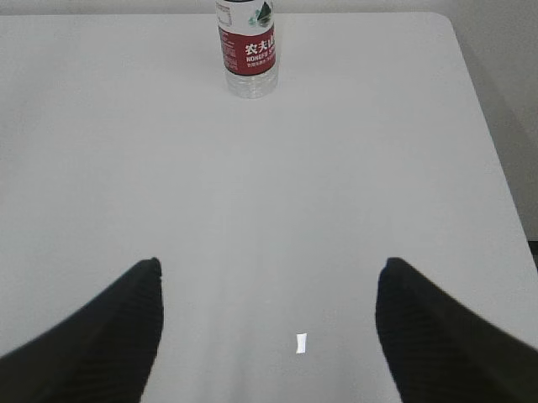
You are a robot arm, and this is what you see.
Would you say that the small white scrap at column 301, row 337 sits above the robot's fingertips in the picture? no
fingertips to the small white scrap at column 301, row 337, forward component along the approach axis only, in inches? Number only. 5.6
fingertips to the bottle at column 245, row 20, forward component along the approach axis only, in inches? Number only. 14.0
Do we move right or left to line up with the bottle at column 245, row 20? left
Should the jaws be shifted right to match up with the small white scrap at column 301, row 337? yes
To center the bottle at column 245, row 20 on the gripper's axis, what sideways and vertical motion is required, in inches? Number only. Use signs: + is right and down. (-0.6, -2.1)
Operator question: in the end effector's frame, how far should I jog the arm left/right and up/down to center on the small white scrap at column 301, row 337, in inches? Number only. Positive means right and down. (1.1, 6.5)
